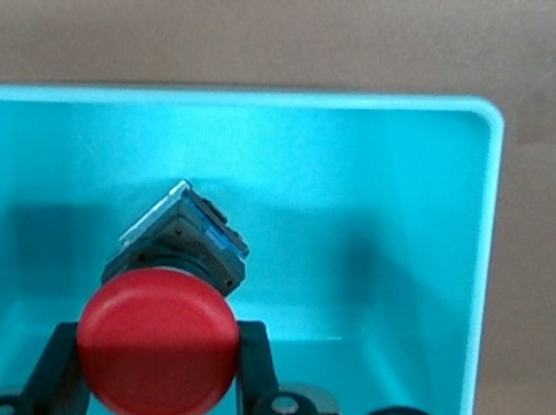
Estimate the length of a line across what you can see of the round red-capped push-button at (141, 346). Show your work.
True span ≈ 3.7 cm
Edge pixels: (78, 346), (237, 346)
Apparent span = 237 - 78 = 159 px
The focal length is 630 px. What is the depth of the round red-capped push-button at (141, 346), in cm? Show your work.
Depth = focal length · true span / apparent span = 630 · 3.7 / 159 = 14.7 cm
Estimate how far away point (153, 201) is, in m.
0.224
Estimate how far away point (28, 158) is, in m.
0.219
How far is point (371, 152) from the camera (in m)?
0.215
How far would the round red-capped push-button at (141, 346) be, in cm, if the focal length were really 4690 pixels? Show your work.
Depth = focal length · true span / apparent span = 4690 · 3.7 / 159 = 109.1 cm
